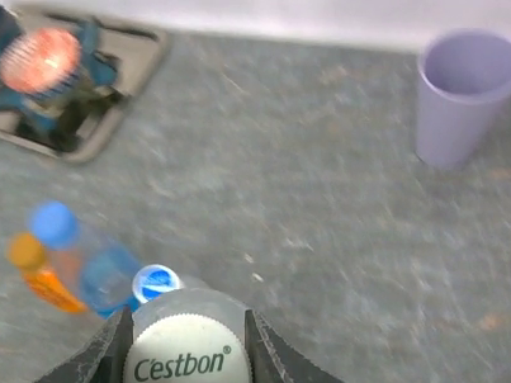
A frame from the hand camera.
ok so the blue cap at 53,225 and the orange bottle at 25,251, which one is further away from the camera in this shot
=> the orange bottle
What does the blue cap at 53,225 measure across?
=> 4.0cm
